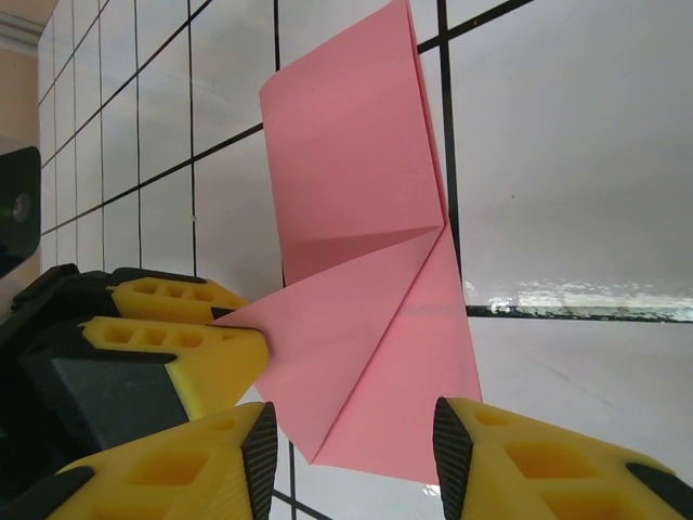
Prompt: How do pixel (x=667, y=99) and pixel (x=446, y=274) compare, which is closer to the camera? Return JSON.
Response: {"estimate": "pixel (x=667, y=99)"}

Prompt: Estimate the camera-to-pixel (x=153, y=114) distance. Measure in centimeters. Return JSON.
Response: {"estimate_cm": 34.4}

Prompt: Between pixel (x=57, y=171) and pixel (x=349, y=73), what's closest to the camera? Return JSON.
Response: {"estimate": "pixel (x=349, y=73)"}

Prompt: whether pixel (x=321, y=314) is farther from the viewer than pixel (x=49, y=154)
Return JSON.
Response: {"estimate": false}

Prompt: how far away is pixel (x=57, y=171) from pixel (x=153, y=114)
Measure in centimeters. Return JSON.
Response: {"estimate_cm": 32.0}

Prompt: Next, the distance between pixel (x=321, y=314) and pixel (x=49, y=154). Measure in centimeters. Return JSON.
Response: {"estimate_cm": 62.0}

